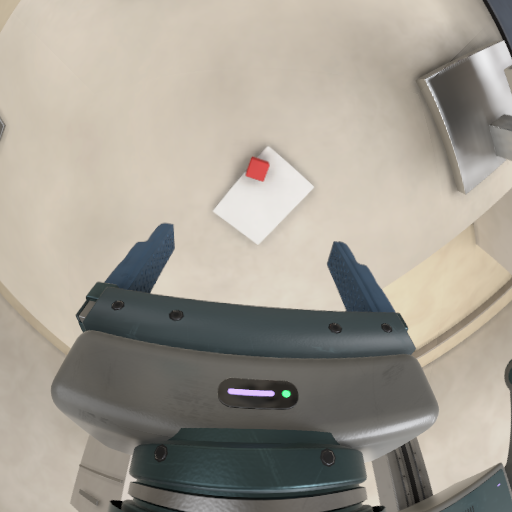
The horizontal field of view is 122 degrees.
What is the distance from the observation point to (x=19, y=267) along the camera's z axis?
458mm

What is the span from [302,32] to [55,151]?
0.481m

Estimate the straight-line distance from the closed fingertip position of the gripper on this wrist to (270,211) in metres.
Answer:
0.233

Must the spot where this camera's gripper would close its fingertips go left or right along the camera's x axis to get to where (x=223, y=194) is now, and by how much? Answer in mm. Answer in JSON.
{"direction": "left", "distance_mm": 51}

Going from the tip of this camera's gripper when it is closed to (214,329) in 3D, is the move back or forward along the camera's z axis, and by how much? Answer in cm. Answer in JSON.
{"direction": "back", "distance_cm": 9.7}

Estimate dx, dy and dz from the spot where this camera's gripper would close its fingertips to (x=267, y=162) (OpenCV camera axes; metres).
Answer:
(0.019, -0.128, 0.167)

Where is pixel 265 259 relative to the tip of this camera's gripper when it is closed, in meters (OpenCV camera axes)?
(0.019, 0.014, 0.280)

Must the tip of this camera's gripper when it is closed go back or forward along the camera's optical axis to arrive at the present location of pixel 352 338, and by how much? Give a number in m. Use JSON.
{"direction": "back", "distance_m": 0.095}

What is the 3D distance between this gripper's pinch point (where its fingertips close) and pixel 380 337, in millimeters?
110

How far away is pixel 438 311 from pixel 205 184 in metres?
2.203

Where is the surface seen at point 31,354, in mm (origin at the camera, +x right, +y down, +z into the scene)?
(-2486, 1091, 1654)

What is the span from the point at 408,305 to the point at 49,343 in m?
3.682

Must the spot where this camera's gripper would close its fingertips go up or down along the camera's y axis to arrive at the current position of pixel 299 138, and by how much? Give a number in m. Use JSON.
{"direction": "up", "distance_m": 0.172}

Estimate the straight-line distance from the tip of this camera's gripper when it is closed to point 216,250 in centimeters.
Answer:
27.8

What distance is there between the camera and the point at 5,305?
1.610 m

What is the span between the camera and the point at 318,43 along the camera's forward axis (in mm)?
249

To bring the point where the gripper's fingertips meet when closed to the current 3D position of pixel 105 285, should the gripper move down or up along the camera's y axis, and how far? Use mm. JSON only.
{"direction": "down", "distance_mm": 21}

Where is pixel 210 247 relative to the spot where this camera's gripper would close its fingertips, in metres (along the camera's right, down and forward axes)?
(-0.081, -0.007, 0.266)

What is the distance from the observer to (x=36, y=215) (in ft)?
1.254

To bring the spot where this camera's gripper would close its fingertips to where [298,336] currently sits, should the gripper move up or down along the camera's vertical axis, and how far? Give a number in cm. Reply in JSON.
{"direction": "down", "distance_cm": 3.2}
